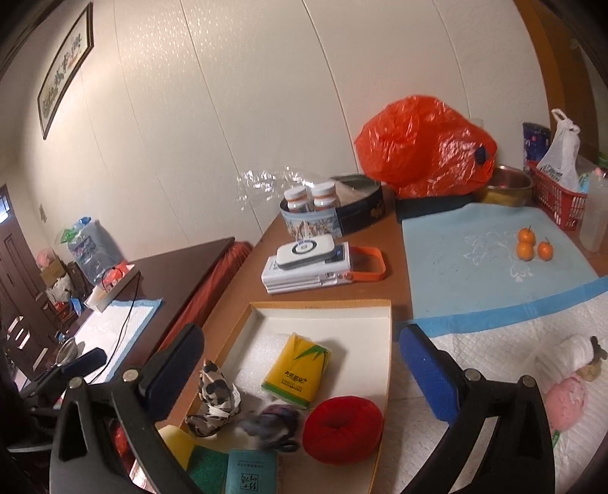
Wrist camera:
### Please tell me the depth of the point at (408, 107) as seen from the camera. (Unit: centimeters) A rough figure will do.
Approximately 38 centimeters

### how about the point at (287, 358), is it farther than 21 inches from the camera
Nope

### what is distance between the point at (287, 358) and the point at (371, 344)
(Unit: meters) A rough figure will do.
Approximately 0.10 meters

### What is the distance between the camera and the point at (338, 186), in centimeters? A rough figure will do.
Approximately 54 centimeters

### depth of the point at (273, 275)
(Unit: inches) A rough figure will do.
Approximately 15 inches

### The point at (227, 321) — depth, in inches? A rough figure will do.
Approximately 15 inches

